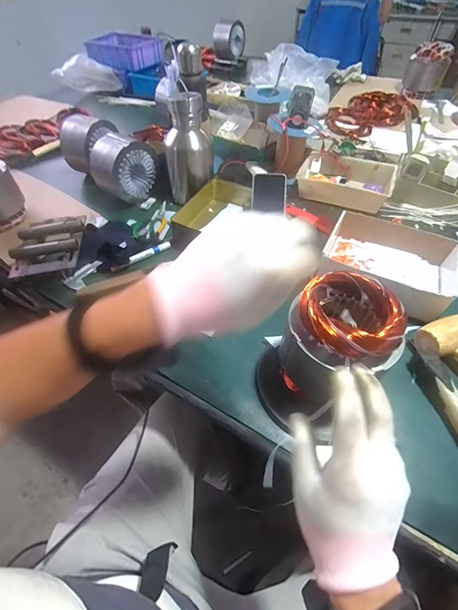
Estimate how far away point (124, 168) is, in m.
0.763
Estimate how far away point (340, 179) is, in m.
0.843
